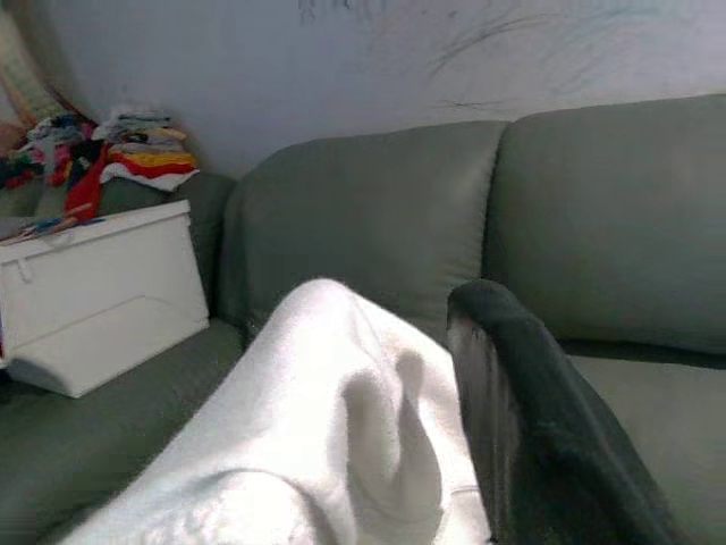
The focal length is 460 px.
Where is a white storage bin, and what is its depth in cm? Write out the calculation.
Location: (99, 295)
Edges: (83, 226), (114, 377)
Size in the image = √((114 - 83)² + (377 - 226)²) = 154 px
True size ≈ 28.5 cm
Distance from the camera = focal length × true size / size in the image = 460 × 28.5 / 154 = 85.1 cm
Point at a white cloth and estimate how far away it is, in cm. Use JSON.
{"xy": [167, 182], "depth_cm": 119.0}
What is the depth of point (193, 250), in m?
1.003
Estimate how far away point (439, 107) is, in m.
0.921
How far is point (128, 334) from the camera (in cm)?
87.3
